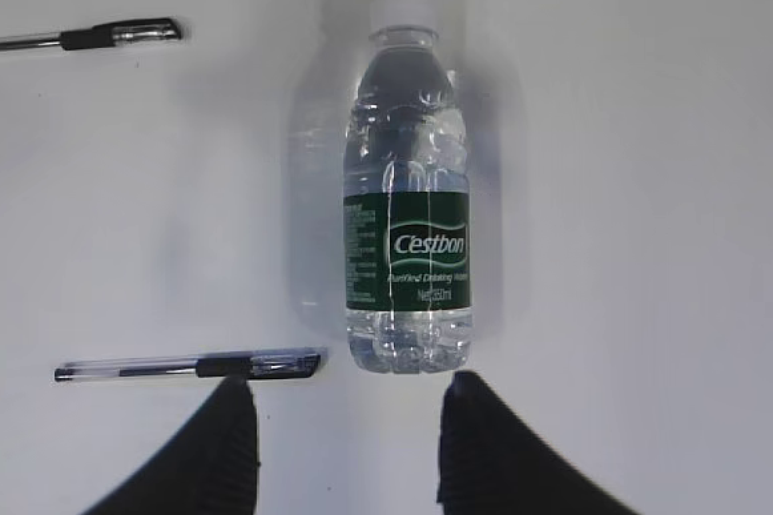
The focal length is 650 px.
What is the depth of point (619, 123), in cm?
32.9
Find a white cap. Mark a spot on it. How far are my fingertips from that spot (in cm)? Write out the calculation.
Where the fingertips would meet: at (343, 392), depth ≈ 12.1 cm
White cap: at (398, 8), depth ≈ 30.3 cm
Forward = object depth − fingertip depth = 30.3 − 12.1 = 18.2 cm
Right of the fingertips ≈ 2.4 cm
Down from the fingertips ≈ -13.9 cm
Straight-line distance = √(forward² + right² + down²) = √(18.2² + 2.4² + (-13.9)²) = 23.0 cm
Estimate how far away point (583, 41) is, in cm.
33.1
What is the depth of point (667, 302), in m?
0.328
